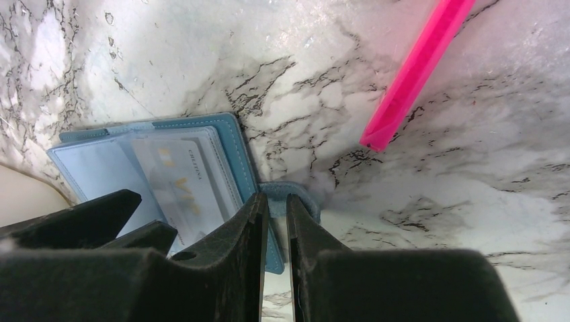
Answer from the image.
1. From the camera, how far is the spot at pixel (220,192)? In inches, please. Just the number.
6.4
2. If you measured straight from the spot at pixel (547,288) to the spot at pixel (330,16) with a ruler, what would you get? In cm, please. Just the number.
13.7
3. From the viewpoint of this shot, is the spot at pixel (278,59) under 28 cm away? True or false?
True
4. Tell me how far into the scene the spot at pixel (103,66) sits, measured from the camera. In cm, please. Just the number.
16.4
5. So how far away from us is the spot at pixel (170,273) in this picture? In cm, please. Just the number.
3.8
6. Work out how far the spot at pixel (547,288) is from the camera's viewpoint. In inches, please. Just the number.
4.6
